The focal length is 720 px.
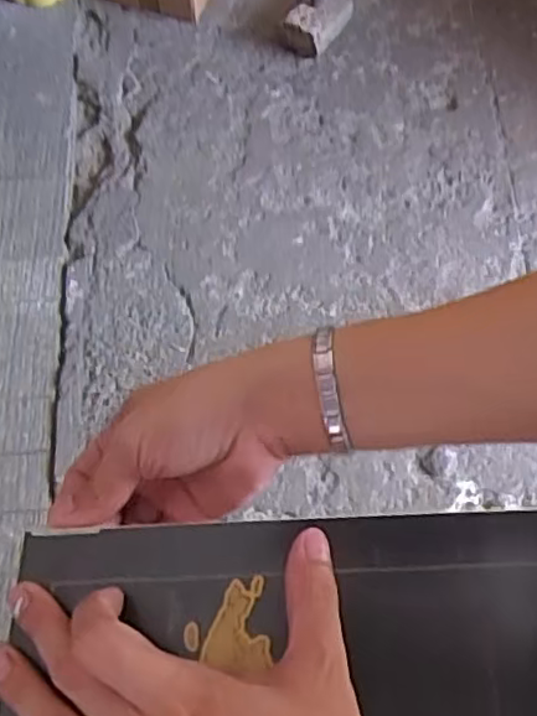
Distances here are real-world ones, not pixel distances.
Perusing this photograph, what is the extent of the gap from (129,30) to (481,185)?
2.680ft

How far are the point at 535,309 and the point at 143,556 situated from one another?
0.210 metres

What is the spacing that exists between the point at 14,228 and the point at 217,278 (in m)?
0.386

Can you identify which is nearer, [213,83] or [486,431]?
[486,431]

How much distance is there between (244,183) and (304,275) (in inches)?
9.85

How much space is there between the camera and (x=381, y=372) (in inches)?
12.84

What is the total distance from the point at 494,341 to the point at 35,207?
46.09 inches

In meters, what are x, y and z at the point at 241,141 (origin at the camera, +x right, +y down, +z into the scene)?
(-0.054, -0.425, 1.387)

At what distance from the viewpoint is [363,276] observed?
1.199 meters

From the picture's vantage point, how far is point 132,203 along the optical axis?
131.1 centimetres

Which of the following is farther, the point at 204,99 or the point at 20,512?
the point at 204,99

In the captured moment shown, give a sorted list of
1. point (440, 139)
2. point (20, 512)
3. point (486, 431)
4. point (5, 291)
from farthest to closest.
1. point (440, 139)
2. point (5, 291)
3. point (20, 512)
4. point (486, 431)

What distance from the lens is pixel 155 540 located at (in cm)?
34.6

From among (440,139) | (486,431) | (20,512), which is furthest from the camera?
(440,139)

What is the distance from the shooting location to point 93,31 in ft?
4.978

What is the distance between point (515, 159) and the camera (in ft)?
4.356

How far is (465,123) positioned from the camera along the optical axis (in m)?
1.371

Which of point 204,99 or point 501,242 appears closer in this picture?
point 501,242

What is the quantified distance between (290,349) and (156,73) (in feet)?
4.168

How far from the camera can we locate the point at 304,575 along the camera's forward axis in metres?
0.322

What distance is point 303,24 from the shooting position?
1.414 metres

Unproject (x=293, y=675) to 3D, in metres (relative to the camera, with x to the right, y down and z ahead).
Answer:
(0.010, 0.126, 0.296)

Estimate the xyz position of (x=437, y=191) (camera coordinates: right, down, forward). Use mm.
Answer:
(319, -315, 1327)
